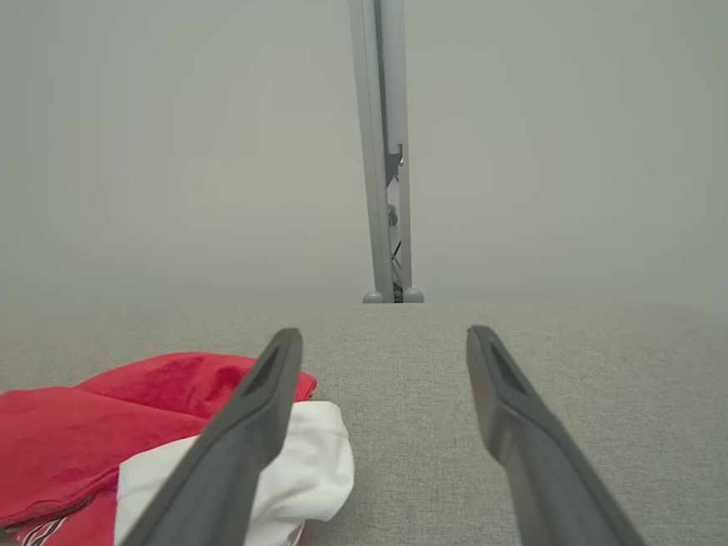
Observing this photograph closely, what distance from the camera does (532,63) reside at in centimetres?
60.5

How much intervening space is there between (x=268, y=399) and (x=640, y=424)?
299 mm

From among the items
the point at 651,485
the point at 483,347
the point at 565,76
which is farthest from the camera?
the point at 565,76

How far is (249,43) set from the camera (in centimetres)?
63.6

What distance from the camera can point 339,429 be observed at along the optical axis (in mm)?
215

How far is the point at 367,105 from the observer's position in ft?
2.156

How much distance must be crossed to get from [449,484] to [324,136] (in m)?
0.574

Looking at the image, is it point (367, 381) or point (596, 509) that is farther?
point (367, 381)

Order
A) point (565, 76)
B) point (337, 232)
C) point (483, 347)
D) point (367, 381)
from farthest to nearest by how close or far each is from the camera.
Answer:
point (337, 232)
point (565, 76)
point (367, 381)
point (483, 347)

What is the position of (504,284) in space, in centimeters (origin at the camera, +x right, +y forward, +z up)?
(26.1, 75.5, -2.2)

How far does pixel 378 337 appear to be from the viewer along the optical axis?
402mm

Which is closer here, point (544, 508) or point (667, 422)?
point (544, 508)

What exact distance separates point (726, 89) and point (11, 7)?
107.4 centimetres

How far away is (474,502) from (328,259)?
0.578 metres

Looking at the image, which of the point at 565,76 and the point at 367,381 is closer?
the point at 367,381

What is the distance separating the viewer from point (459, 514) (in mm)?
219

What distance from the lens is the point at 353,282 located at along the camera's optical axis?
781 millimetres

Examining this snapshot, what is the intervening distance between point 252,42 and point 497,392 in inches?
27.24

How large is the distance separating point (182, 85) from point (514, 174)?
1.784ft

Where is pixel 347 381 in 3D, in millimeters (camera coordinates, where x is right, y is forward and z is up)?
(-14, 335, -90)

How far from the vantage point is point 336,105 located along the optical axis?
0.659 m

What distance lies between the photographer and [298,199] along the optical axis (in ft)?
2.380

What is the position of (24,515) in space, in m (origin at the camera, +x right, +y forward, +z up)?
(-0.187, 0.215, -0.133)
